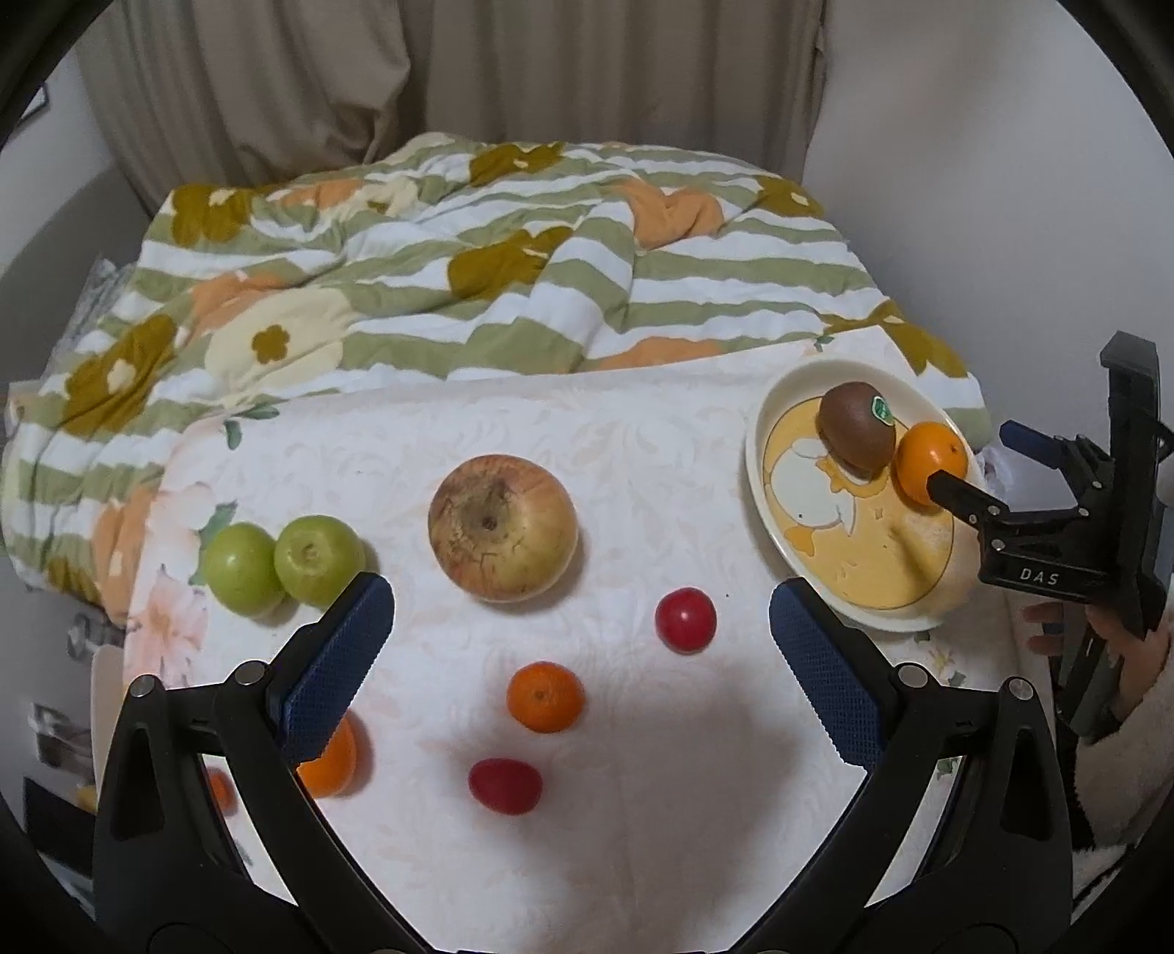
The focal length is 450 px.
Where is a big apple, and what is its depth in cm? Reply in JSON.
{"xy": [503, 538], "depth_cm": 19.3}
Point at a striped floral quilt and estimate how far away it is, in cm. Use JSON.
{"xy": [514, 243], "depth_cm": 67.6}
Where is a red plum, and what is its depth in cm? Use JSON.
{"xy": [684, 618], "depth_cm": 20.5}
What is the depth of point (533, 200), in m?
0.793
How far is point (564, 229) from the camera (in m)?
0.711
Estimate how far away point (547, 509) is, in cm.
20.0
